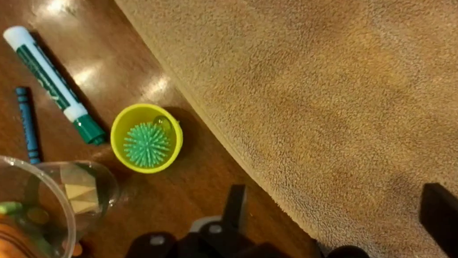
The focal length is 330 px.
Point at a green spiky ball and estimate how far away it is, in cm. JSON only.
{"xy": [146, 146], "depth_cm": 27.4}
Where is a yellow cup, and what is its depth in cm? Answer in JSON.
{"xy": [141, 113], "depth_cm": 27.4}
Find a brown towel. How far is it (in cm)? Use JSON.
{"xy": [370, 92], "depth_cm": 29.2}
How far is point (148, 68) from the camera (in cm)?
29.8
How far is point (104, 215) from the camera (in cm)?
29.3
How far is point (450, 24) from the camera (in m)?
0.282
